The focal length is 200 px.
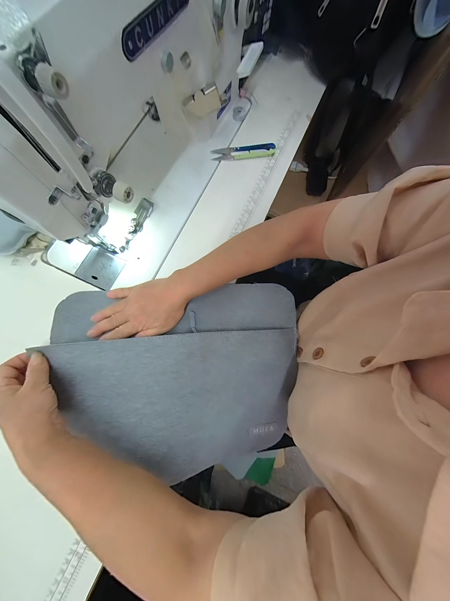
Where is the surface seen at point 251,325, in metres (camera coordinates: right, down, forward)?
(0.042, 0.039, 0.307)

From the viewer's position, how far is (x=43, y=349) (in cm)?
25.0

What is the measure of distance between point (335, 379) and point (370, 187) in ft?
1.772

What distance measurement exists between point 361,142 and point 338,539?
2.334 ft

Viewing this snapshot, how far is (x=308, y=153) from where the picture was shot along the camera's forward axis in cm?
60.5

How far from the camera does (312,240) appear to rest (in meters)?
0.256

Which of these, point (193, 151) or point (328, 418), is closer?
point (328, 418)

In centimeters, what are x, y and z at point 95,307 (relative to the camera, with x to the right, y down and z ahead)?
(-19.8, 1.0, 30.1)

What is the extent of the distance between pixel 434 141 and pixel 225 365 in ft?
2.023

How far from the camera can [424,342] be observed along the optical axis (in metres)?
0.136

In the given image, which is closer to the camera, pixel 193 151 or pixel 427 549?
pixel 427 549

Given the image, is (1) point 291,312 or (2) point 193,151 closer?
(1) point 291,312

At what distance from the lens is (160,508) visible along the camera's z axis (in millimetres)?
191

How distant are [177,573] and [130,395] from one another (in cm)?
16.1

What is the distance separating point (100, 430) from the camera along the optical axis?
255mm

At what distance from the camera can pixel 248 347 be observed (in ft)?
0.951

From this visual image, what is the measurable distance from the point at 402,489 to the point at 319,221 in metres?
0.246

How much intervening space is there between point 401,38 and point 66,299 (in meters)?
0.698

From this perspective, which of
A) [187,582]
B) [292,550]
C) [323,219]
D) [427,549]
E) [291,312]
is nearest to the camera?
[427,549]

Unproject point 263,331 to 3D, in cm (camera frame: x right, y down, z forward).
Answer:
(5.7, 4.6, 29.3)

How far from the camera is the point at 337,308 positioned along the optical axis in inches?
9.32

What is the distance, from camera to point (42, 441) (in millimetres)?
194

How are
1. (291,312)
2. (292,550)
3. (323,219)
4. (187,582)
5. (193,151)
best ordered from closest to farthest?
(292,550) → (187,582) → (323,219) → (291,312) → (193,151)
